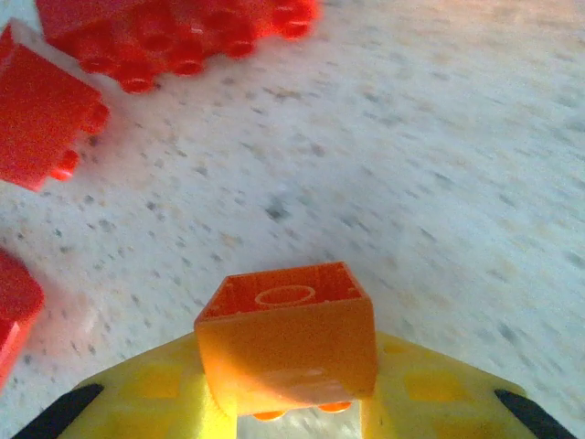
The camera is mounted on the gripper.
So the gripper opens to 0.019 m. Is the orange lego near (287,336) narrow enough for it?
no
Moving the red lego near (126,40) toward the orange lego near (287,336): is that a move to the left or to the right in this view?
right
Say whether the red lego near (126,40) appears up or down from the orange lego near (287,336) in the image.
up
